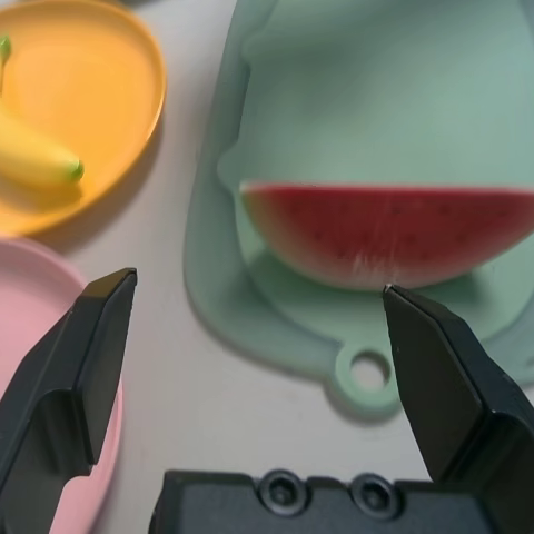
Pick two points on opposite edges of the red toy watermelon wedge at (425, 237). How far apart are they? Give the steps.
True span ≈ 10.9 cm
Edges: (261, 234), (523, 240)
Apparent span = √((523 − 261)² + (240 − 234)²) = 262 px
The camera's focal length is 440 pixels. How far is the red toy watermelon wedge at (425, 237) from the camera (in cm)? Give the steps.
Depth = focal length × true span / apparent span = 440 × 10.9 / 262 = 18.3 cm
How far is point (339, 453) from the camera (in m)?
0.208
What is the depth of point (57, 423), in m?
0.080
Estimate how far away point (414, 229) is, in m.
0.179
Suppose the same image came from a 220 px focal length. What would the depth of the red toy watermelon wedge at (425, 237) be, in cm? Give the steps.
Depth = focal length × true span / apparent span = 220 × 10.9 / 262 = 9.2 cm
